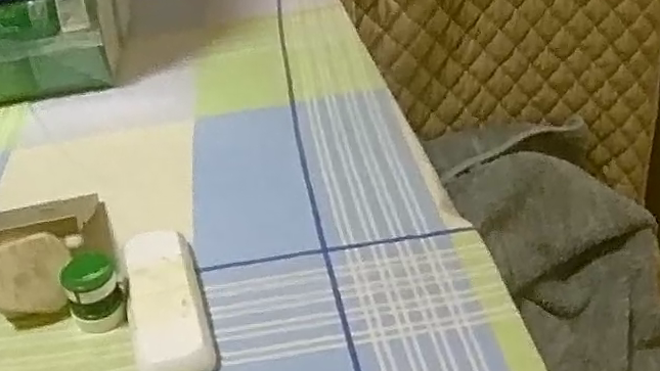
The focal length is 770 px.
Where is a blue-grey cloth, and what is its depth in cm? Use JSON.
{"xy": [573, 249], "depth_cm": 71.1}
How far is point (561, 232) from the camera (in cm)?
71.3
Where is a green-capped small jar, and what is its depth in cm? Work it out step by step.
Location: (90, 281)
Edge pixels: (79, 251), (108, 329)
Apparent span = √((108 − 79)² + (329 − 251)²) = 83 px
True span ≈ 4.5 cm
Depth = focal length × true span / apparent span = 770 × 4.5 / 83 = 41.7 cm
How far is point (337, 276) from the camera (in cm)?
42.2
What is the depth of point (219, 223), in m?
0.471
